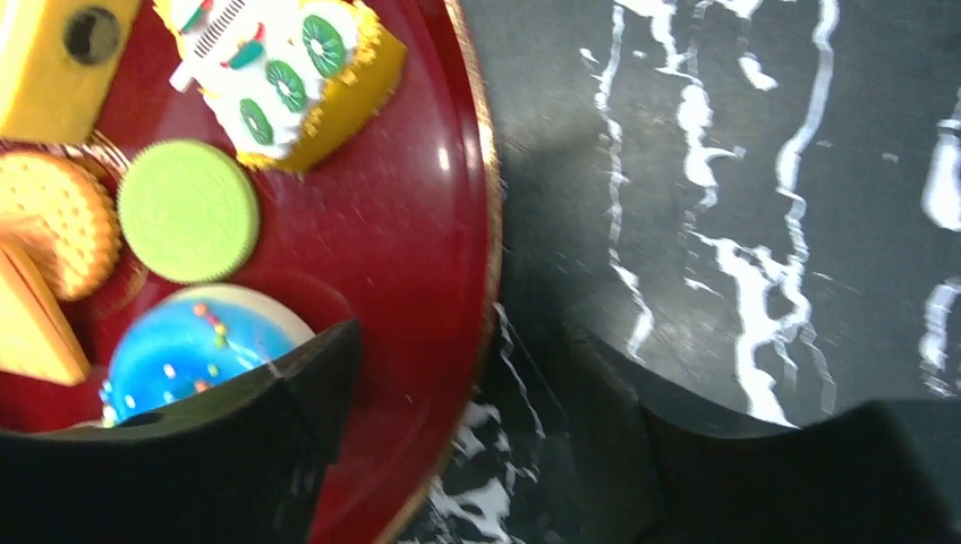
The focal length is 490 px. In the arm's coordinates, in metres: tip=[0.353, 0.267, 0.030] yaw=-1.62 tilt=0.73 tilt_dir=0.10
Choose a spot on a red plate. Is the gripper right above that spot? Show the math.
Red plate: pixel (379, 252)
Going straight down, the gripper lands at: (457, 331)
Gap right in the picture ≈ -0.025 m
Gap up in the picture ≈ 0.024 m
Picture right, in the arm's axes = (cos(yaw), sin(yaw)) = (cos(-1.62), sin(-1.62)) = (-0.049, -0.999)
Picture up, in the arm's axes = (-sin(yaw), cos(yaw)) = (0.999, -0.049)
Move = gap right × picture right + gap up × picture up = -0.025 × (-0.049, -0.999) + 0.024 × (0.999, -0.049) = (0.025, 0.024) m
New position = tip + move = (0.353, 0.267) + (0.025, 0.024) = (0.378, 0.291) m
Length of the move = √(0.025² + 0.024²) = 0.035 m
Lined up (within 0.02 m)? 0.035 ≥ 0.02, so no
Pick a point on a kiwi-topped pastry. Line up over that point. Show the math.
Kiwi-topped pastry: pixel (291, 62)
Going straight down, the gripper lands at: (457, 331)
Gap right in the picture ≈ -0.032 m
Gap up in the picture ≈ 0.072 m
Picture right, in the arm's axes = (cos(yaw), sin(yaw)) = (cos(-1.62), sin(-1.62)) = (-0.049, -0.999)
Picture up, in the arm's axes = (-sin(yaw), cos(yaw)) = (0.999, -0.049)
Move = gap right × picture right + gap up × picture up = -0.032 × (-0.049, -0.999) + 0.072 × (0.999, -0.049) = (0.073, 0.028) m
New position = tip + move = (0.353, 0.267) + (0.073, 0.028) = (0.426, 0.295) m
Length of the move = √(0.073² + 0.028²) = 0.078 m
Lined up before the move (within 0.02 m)? 0.078 ≥ 0.02, so no
